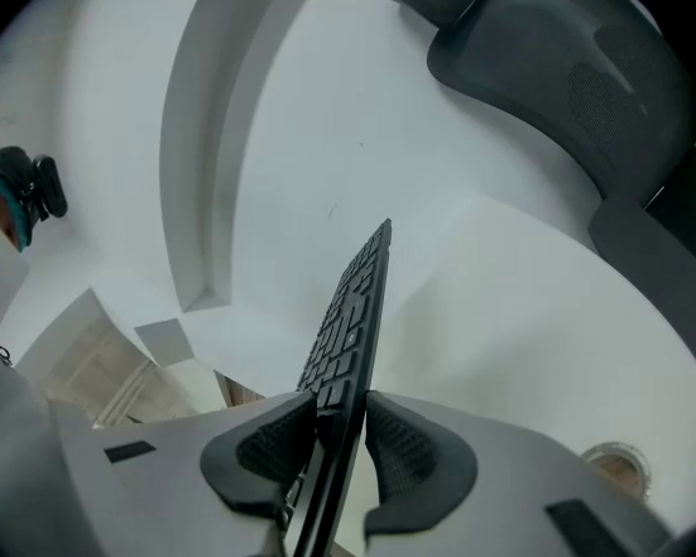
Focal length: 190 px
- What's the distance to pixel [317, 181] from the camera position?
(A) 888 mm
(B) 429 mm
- B
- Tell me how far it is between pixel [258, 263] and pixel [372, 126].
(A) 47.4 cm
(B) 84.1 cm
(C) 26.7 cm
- A
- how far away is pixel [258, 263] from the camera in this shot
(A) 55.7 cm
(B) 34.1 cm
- A
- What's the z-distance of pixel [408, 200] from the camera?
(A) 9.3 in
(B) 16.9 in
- B
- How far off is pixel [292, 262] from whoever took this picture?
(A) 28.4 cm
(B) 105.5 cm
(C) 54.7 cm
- C
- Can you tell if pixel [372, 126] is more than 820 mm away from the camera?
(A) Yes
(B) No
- B
